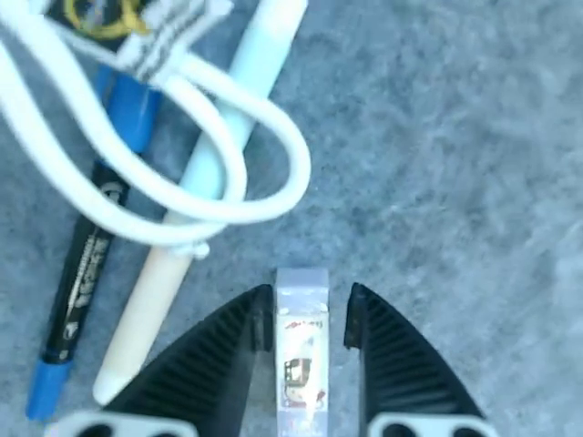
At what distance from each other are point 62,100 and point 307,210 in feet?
0.250

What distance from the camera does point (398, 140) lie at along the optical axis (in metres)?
0.119

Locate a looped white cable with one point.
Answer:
(235, 211)

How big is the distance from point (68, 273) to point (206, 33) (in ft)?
0.259

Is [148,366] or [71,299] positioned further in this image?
[71,299]

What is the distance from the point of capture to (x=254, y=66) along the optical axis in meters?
0.106

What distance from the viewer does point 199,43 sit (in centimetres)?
11.2

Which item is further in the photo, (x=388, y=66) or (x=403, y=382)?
(x=388, y=66)

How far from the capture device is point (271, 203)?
0.355 ft

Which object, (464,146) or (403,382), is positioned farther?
(464,146)

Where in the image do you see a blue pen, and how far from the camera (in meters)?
[80,287], 0.122 meters

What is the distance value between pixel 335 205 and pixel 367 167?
0.015m

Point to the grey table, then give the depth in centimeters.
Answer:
(455, 137), 11.8 centimeters

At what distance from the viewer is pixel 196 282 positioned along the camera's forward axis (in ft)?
0.432

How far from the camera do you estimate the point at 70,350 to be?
0.130 m

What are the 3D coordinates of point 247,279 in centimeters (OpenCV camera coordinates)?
(-1.8, 1.9, 13.1)

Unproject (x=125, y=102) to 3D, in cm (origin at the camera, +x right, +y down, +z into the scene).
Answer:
(-4.6, -3.0, 10.7)

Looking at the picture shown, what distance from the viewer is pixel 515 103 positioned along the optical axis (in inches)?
4.55

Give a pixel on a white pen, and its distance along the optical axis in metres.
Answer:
(150, 305), 0.124 metres

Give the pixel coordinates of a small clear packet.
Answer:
[301, 356]

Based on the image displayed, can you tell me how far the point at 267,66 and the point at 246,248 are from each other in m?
0.054

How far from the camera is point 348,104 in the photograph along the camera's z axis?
116 mm
